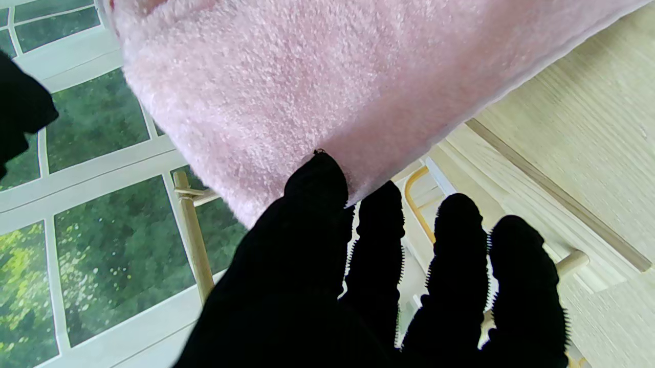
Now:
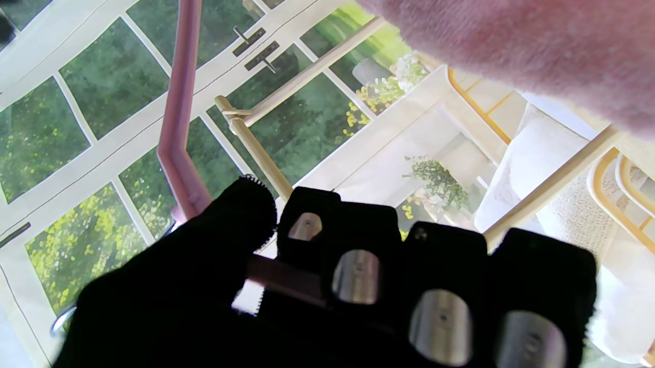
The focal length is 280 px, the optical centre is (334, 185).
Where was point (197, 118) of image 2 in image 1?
[159, 176]
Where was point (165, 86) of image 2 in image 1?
[140, 138]
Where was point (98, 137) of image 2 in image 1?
[51, 170]
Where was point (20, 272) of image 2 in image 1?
out of view
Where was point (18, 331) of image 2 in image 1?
out of view
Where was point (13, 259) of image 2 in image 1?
out of view
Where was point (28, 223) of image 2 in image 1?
out of view
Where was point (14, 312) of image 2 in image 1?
out of view
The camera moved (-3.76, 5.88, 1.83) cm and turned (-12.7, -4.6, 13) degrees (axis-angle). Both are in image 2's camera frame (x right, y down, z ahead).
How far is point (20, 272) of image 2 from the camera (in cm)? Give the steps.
Same point in image 1: out of view, so can't triangulate
Depth by eye ≈ 43.5 cm
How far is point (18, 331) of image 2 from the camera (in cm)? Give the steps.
Same point in image 1: out of view, so can't triangulate
Depth by eye ≈ 41.1 cm
